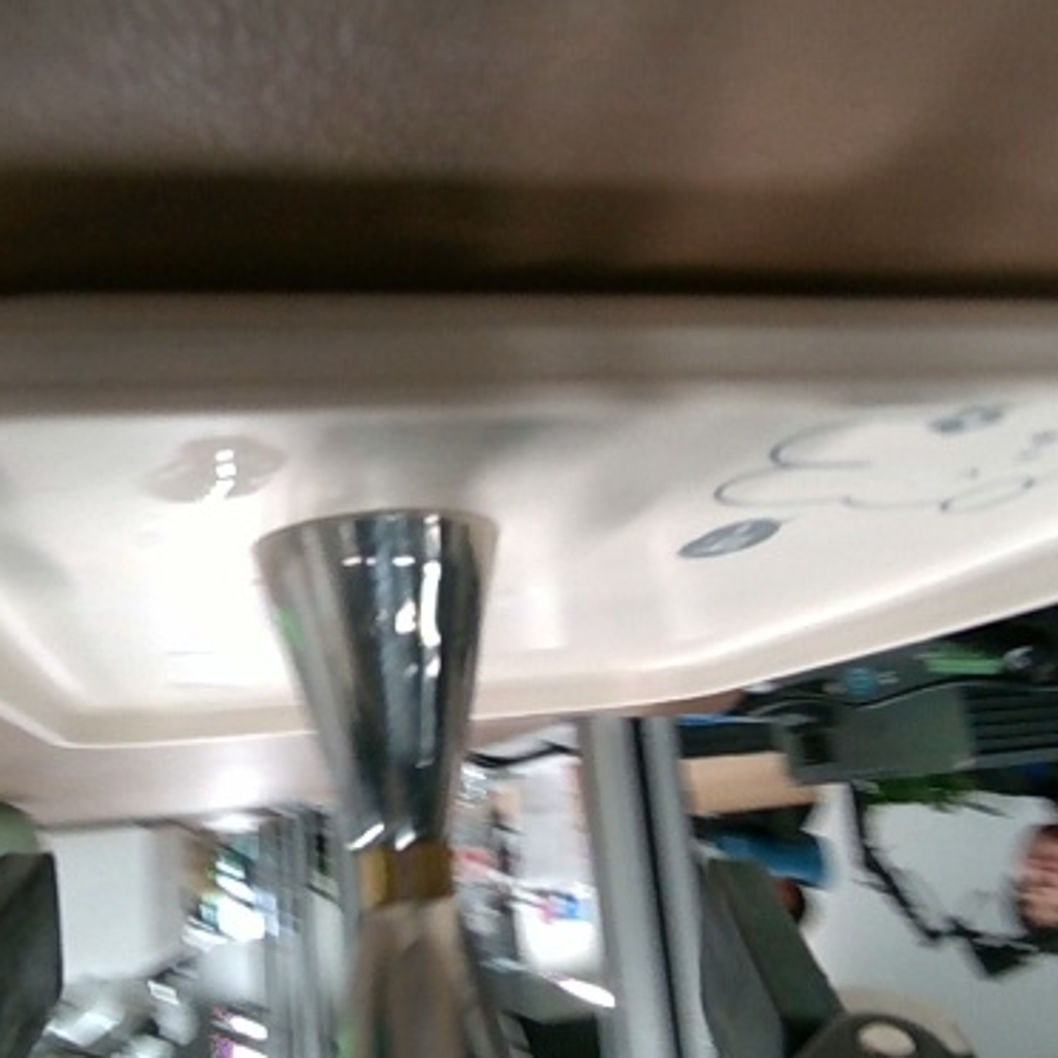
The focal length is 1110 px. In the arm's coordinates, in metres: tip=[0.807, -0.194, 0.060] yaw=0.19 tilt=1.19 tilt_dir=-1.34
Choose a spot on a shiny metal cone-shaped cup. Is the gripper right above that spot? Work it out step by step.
Shiny metal cone-shaped cup: pixel (373, 592)
Spot straight below the gripper: (380, 923)
Error right in the image ≈ 0.006 m
Error up in the image ≈ 0.018 m
Image right, in the arm's axes = (cos(yaw), sin(yaw)) = (cos(0.19), sin(0.19)) = (0.982, 0.189)
Image up, in the arm's axes = (-sin(yaw), cos(yaw)) = (-0.189, 0.982)
Move = error right · image right + error up · image up = 0.006 · (0.982, 0.189) + 0.018 · (-0.189, 0.982) = (0.002, 0.019) m
Goal = tip + move = (0.807, -0.194) + (0.002, 0.019) = (0.809, -0.175) m
Length of the move = √(0.002² + 0.019²) = 0.019 m
Lined up (within 0.02 m)? 0.019 < 0.02, so yes
